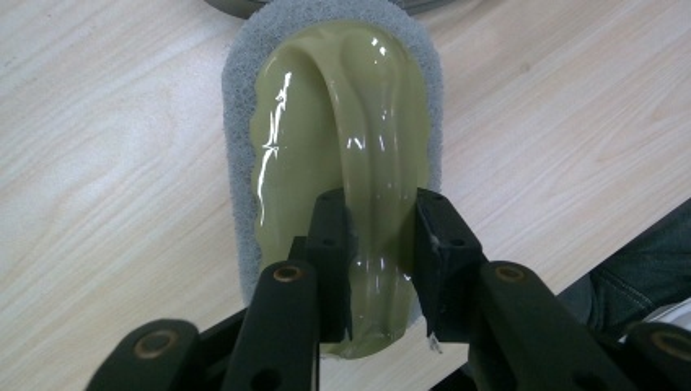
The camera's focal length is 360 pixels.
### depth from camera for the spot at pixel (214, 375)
About 6.2 centimetres

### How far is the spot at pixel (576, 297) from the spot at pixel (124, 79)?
About 44.8 centimetres

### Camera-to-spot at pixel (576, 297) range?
About 38.2 centimetres

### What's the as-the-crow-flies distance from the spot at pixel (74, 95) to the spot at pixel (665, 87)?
About 34.0 centimetres

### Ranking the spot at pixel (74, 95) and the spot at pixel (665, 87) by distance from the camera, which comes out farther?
The spot at pixel (665, 87)

